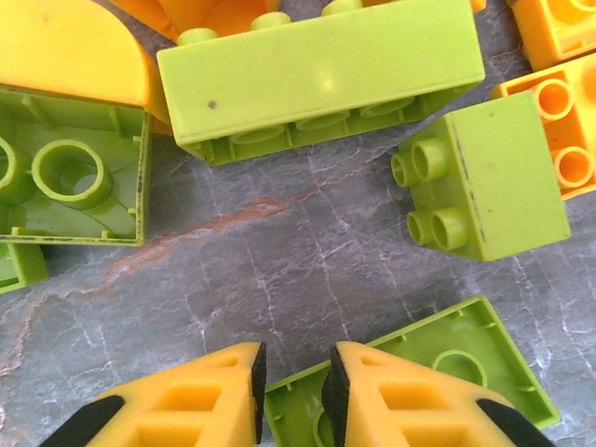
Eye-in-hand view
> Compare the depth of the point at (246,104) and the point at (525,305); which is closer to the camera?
The point at (246,104)
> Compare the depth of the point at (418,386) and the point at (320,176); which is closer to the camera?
The point at (418,386)
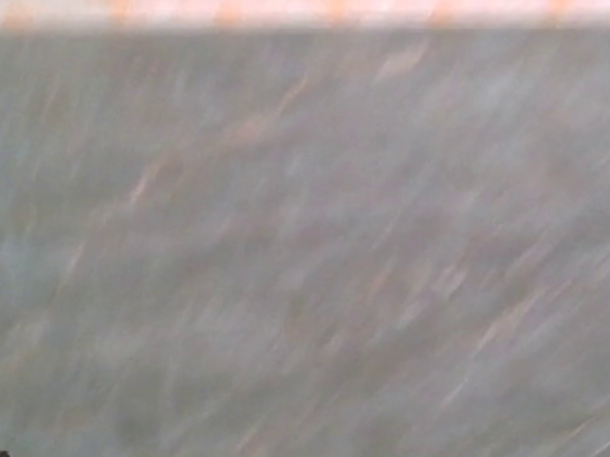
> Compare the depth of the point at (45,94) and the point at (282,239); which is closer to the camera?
The point at (282,239)
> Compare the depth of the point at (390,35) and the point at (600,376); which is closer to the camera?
The point at (600,376)
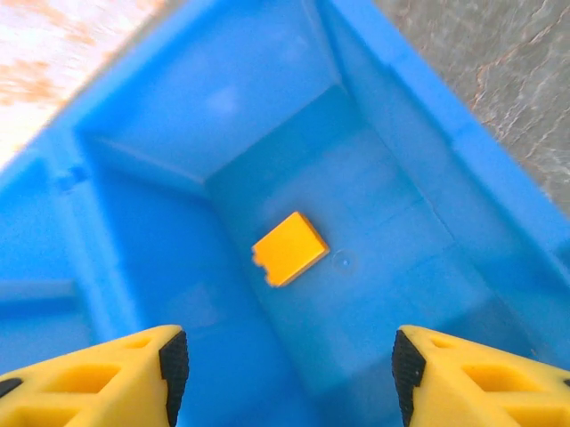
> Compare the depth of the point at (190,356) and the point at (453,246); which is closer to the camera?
The point at (190,356)
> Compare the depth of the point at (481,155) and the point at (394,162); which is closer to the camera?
The point at (481,155)
